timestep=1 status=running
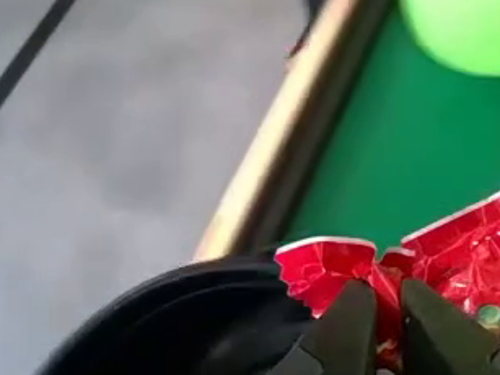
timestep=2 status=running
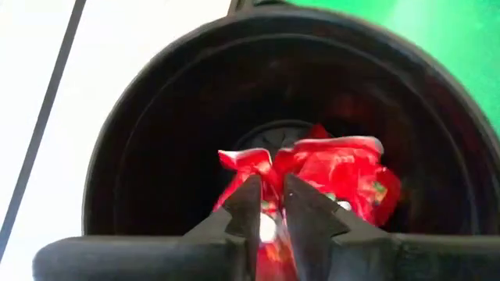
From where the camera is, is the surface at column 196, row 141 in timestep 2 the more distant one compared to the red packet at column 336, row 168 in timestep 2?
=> yes
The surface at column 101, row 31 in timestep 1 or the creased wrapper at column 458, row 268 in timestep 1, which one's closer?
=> the creased wrapper at column 458, row 268 in timestep 1
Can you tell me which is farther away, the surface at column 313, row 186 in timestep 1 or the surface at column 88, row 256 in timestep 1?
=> the surface at column 88, row 256 in timestep 1
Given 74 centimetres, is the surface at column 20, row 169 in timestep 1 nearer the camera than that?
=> no
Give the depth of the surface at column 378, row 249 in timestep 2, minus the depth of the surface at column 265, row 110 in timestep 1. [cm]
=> -134.5 centimetres
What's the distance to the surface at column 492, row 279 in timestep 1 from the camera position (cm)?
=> 10.1 centimetres
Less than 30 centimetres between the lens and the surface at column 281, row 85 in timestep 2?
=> yes
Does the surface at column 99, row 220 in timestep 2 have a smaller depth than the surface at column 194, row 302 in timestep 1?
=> yes
